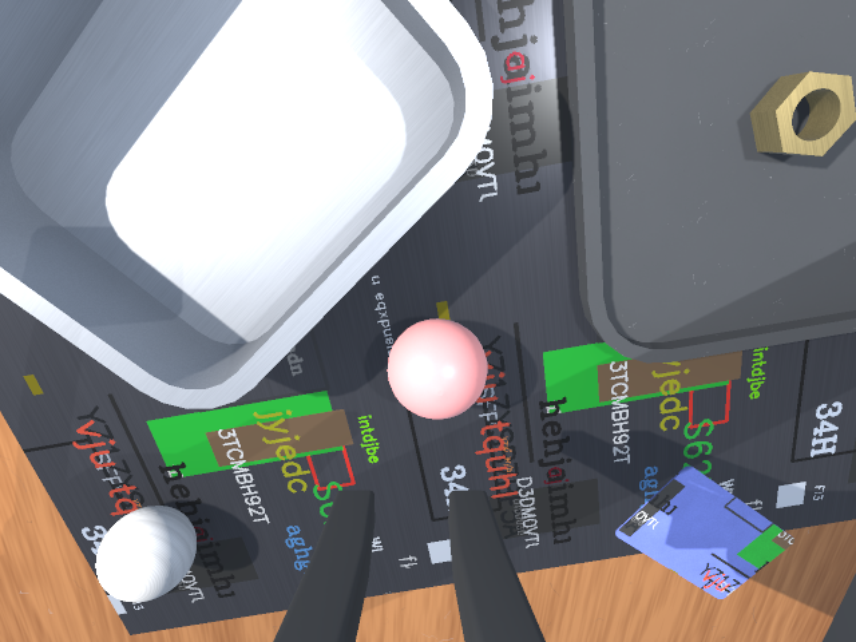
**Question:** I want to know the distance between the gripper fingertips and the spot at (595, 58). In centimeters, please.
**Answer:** 16.1

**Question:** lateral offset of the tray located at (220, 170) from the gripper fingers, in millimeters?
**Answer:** left: 71

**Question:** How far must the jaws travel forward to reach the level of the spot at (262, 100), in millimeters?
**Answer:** 90

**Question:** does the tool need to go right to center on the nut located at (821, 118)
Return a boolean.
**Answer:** True

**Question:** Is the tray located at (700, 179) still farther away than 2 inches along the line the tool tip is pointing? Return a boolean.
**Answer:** True

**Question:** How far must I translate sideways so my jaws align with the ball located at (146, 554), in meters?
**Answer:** left: 0.114

